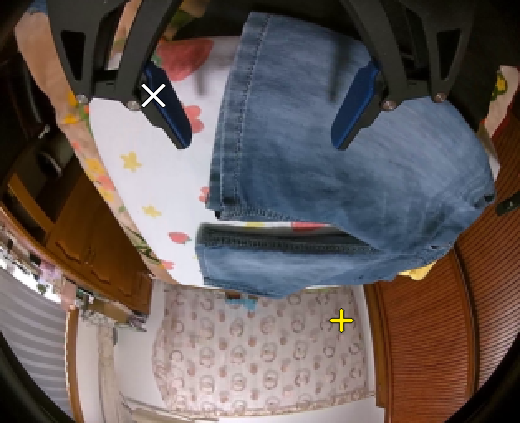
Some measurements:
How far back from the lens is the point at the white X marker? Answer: Roughly 0.07 m.
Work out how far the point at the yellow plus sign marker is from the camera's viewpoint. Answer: Roughly 1.79 m.
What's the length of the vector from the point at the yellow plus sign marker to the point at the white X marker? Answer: Roughly 2.34 m.
